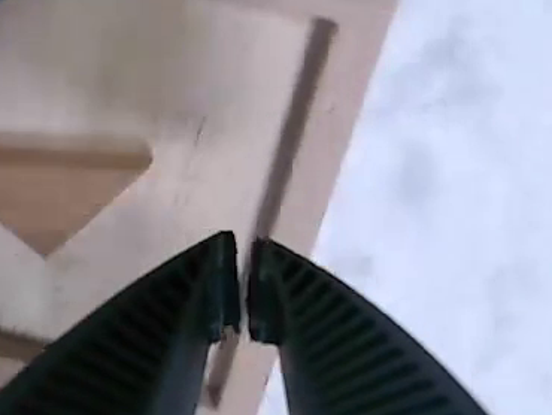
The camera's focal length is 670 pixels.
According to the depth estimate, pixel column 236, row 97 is 13.9 cm from the camera.
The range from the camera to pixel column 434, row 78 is 13.7 cm.
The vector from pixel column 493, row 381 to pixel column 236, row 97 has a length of 9.9 cm.
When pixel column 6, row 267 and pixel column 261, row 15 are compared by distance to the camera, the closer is pixel column 261, row 15.
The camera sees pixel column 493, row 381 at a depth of 17.5 cm.
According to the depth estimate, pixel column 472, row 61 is 13.6 cm from the camera.
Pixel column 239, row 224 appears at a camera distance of 15.3 cm.
